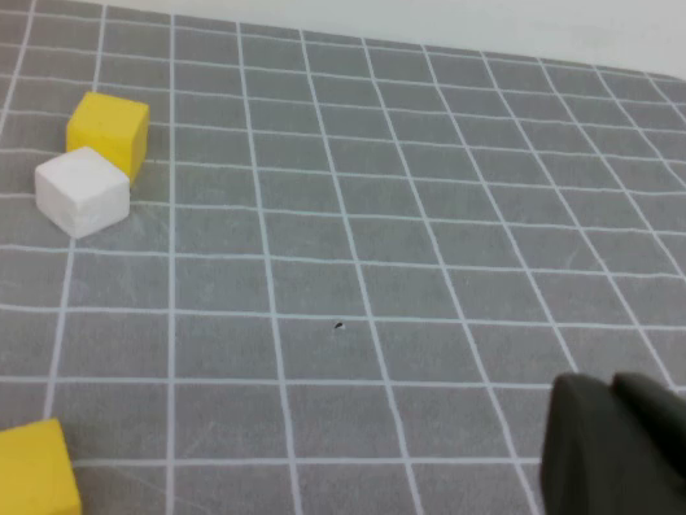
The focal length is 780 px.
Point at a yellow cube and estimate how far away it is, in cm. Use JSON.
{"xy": [109, 125], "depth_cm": 42.2}
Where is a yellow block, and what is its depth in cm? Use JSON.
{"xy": [8, 472], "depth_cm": 26.1}
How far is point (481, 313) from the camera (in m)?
0.41
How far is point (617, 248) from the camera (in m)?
0.48
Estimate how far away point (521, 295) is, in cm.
43.0
